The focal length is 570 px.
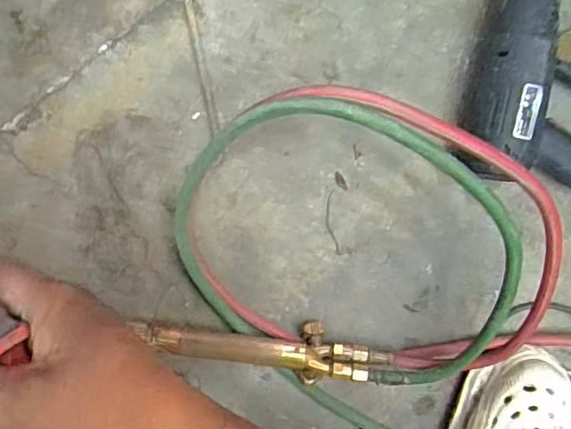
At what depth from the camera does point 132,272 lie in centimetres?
58.2

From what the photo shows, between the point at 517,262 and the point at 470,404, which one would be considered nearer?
the point at 517,262

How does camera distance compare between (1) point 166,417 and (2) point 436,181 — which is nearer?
(1) point 166,417

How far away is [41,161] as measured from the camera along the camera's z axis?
0.575m

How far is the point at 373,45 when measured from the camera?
601 mm

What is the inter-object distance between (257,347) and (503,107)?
328 mm

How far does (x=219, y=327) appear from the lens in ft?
1.916

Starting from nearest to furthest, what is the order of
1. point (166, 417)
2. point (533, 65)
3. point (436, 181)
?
point (166, 417) → point (533, 65) → point (436, 181)

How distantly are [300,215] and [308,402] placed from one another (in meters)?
0.200

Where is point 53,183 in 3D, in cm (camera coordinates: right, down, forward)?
(-23.9, -3.1, 57.6)

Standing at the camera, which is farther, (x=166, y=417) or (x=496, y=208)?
(x=496, y=208)

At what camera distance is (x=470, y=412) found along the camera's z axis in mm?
587

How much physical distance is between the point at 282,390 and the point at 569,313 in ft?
1.050

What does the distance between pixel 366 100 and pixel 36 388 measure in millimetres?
328

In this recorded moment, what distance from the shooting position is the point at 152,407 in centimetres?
23.3

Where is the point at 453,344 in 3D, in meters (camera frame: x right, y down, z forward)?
(0.179, 0.140, 0.605)

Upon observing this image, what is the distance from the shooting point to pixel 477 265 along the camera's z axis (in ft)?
2.040

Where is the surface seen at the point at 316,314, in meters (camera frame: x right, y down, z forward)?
(0.032, 0.108, 0.602)

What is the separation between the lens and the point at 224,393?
1.947 ft

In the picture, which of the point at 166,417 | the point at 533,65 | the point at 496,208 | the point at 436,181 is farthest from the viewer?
the point at 436,181

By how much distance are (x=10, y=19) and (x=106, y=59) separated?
3.89 inches

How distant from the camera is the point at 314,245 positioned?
60.3cm

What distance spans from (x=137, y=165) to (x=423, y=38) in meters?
0.321
